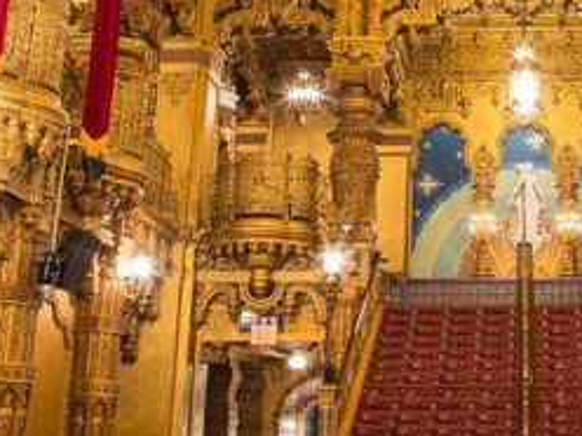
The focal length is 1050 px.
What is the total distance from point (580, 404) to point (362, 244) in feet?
11.6

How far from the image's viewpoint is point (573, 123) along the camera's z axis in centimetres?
1883

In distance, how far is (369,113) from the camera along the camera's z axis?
14745mm

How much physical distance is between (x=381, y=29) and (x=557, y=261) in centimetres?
643

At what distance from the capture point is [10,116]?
9.16 meters

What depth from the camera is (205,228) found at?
47.5 ft

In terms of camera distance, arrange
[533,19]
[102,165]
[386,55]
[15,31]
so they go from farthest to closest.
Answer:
[533,19] → [386,55] → [102,165] → [15,31]

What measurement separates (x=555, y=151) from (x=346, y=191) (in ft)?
18.0

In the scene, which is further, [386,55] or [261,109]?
[261,109]

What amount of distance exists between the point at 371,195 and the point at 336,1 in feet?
9.25

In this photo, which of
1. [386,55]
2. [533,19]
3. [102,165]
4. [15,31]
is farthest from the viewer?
[533,19]

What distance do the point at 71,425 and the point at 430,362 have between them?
12.8 feet

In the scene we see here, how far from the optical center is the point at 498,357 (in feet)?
40.5

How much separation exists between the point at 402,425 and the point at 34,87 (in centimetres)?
493

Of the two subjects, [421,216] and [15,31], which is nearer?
[15,31]

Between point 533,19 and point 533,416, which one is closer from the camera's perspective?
point 533,416

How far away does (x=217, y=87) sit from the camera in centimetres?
1499

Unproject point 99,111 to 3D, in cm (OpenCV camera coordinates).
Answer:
(-181, -107, 1089)

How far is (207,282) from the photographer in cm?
1427

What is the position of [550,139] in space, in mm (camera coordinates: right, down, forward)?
(4735, -1419, 18860)

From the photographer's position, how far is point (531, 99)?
1334cm

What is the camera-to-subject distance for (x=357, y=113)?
14732 millimetres

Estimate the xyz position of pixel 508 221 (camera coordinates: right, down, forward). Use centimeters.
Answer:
(392, 9, 1886)
